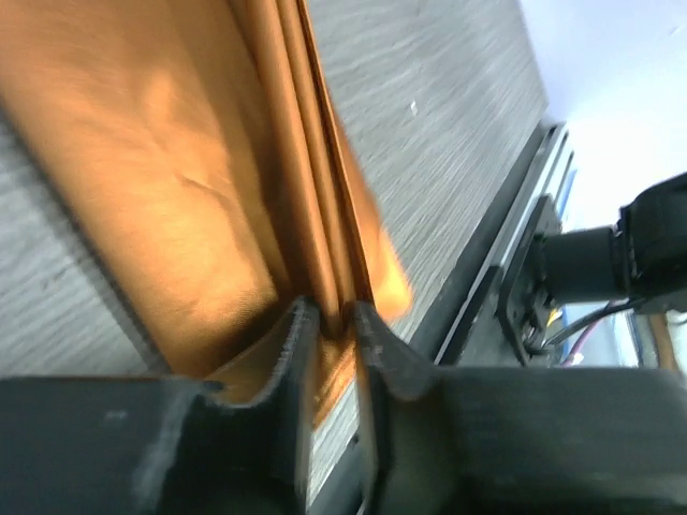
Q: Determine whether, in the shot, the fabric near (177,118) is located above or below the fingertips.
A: Above
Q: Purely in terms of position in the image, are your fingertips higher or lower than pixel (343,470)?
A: Higher
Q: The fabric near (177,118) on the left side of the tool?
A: Yep
